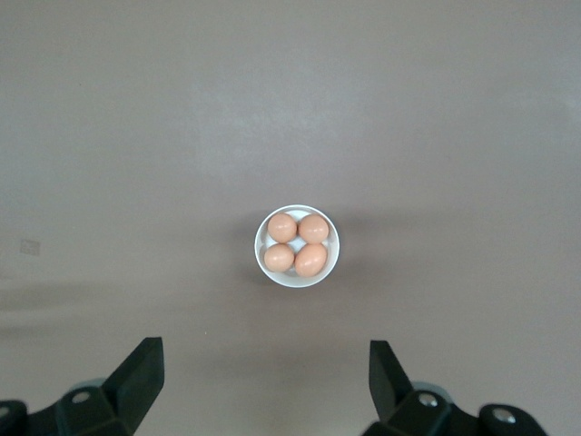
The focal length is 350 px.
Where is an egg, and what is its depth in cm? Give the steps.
Pixel: (310, 261)
Opposite edges: (310, 244), (310, 276)
Span in the image = 276 - 244 = 32 px
Actual span ~ 4.5 cm
Depth = focal length * actual span / span in the image = 350 * 4.5 / 32 = 49.2 cm
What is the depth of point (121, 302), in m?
0.557
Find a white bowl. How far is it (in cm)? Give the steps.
Pixel: (289, 279)
Opposite edges: (255, 246), (339, 246)
Span in the image = 339 - 255 = 84 px
Actual span ~ 12.0 cm
Depth = focal length * actual span / span in the image = 350 * 12.0 / 84 = 50.0 cm
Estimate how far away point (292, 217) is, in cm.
51.4
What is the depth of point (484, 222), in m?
0.541
